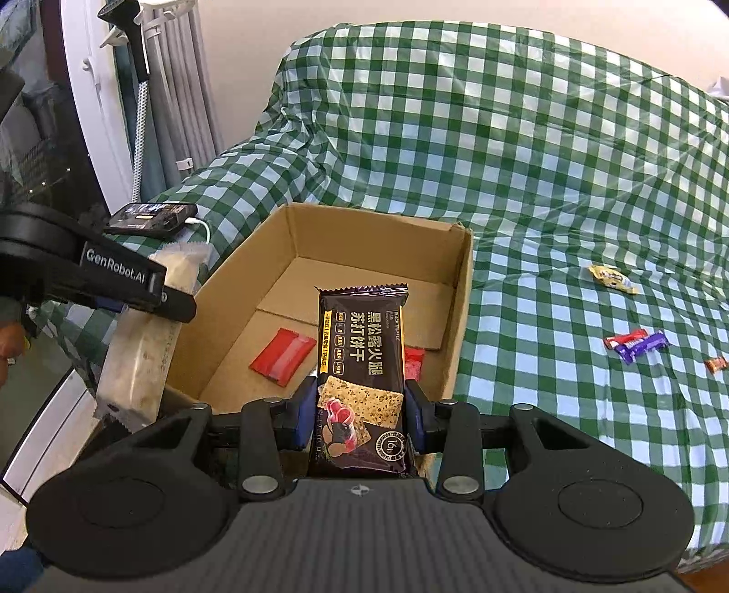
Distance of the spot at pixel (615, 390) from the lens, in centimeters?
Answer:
About 35.3 cm
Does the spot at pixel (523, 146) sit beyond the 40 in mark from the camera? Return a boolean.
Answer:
False
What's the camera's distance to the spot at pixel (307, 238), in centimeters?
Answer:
About 51.7 cm
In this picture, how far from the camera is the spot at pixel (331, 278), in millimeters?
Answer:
About 508 mm
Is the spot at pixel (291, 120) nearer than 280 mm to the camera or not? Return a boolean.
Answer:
False
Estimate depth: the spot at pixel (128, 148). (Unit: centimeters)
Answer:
About 75.7 cm
